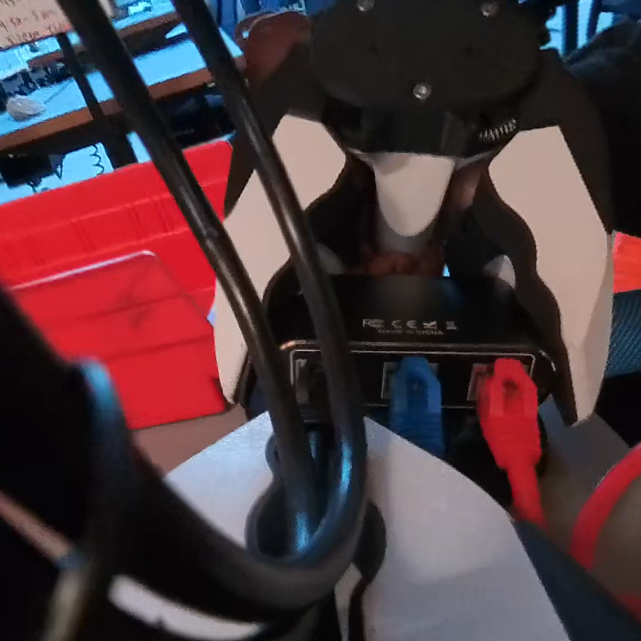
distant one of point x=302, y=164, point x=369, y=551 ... point x=302, y=164
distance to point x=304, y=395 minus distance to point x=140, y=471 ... 10 centimetres
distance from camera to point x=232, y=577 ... 7 centimetres
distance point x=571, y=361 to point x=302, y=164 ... 10 centimetres
